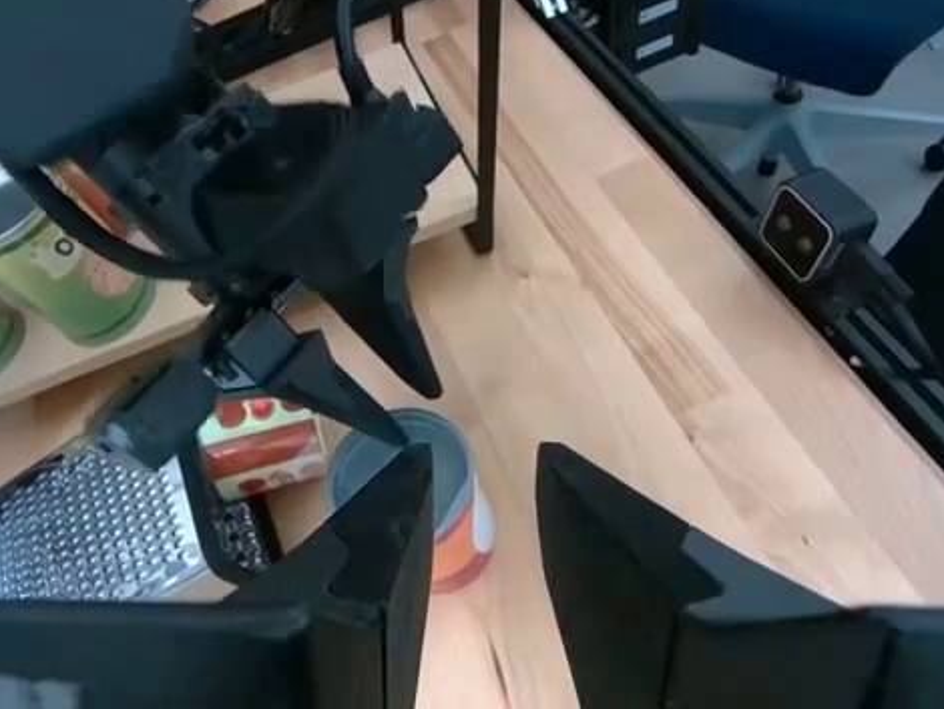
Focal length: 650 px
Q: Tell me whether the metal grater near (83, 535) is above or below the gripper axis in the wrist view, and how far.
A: That's 0.134 metres down, gripper frame.
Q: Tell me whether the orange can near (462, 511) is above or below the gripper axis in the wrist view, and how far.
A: That's 0.095 metres down, gripper frame.
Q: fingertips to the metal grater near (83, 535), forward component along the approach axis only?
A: Looks like 0.168 metres.
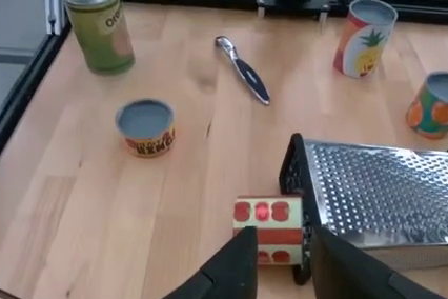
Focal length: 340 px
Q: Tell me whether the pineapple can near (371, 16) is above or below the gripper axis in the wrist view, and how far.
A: That's 0.111 metres up, gripper frame.
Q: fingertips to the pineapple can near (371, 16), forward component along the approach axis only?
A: Looks like 0.410 metres.
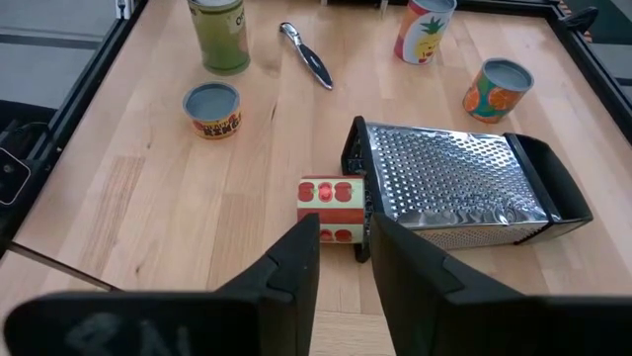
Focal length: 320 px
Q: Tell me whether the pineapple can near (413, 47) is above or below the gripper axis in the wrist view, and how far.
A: That's 0.067 metres up, gripper frame.
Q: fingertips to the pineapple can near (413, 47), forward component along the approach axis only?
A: Looks like 0.410 metres.
